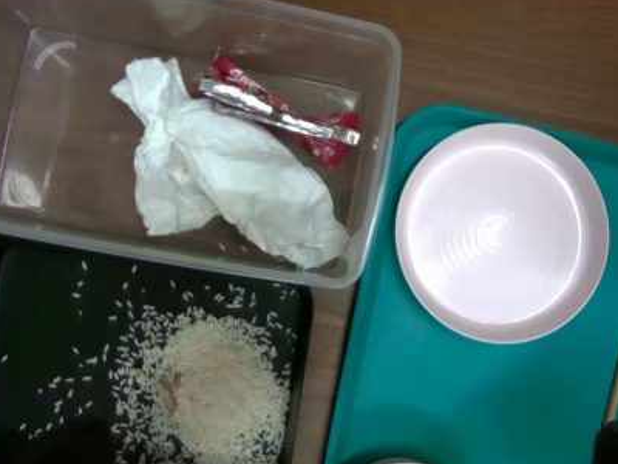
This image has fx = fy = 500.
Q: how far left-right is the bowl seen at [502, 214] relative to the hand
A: 12.8 centimetres right, approximately.
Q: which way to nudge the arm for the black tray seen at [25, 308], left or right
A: The answer is left.
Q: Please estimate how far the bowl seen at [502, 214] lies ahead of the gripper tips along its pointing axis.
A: The bowl seen at [502, 214] is 34.7 centimetres ahead.
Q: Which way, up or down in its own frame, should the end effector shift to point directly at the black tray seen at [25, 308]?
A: It's down.
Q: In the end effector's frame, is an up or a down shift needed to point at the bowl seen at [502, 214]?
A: You'd move down.
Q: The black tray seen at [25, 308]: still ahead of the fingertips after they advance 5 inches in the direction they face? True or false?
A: True
